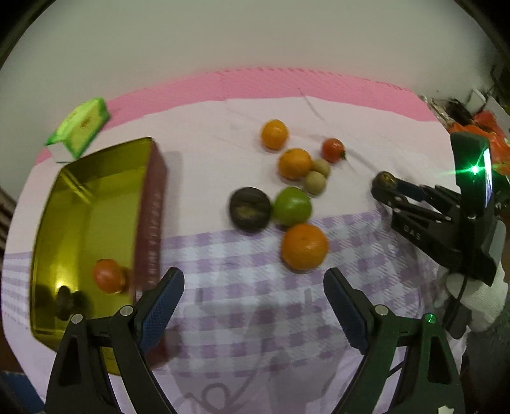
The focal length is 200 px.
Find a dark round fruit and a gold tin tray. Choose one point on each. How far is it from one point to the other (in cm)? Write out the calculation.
Dark round fruit: at (248, 206), depth ≈ 17.6 cm
Gold tin tray: at (105, 200), depth ≈ 20.5 cm
Difference in the image plane ≈ 19.1 cm
Depth difference = 20.5 - 17.6 = 2.9 cm
Total distance = √(difference in the image plane² + depth difference²) = √(19.1² + 2.9²) = 19.3 cm
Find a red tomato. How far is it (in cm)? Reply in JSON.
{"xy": [333, 150], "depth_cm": 21.8}
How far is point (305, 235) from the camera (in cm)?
15.6
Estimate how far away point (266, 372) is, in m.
0.129
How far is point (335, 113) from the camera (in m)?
0.289
